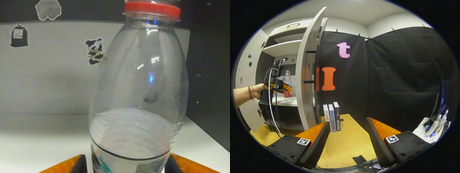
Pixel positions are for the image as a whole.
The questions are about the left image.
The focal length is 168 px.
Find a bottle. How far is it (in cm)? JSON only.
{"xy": [137, 95], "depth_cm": 9.0}
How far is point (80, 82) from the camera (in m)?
0.318
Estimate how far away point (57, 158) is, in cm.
21.0
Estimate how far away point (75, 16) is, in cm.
27.2
